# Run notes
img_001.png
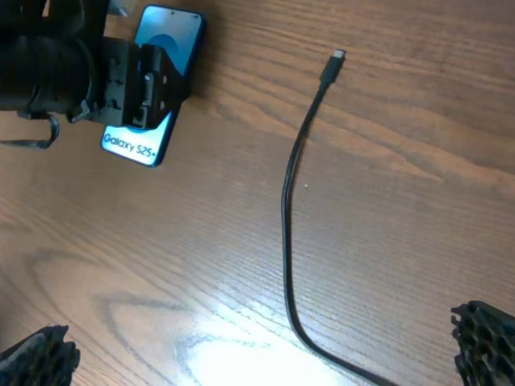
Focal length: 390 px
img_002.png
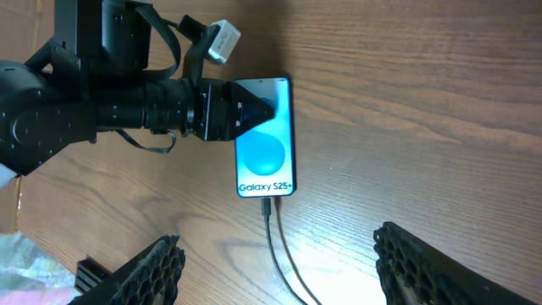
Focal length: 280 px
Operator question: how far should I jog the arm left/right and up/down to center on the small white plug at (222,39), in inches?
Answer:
2.0 to the left and 2.3 up
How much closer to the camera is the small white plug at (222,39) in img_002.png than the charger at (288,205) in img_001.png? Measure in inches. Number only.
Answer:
1.9
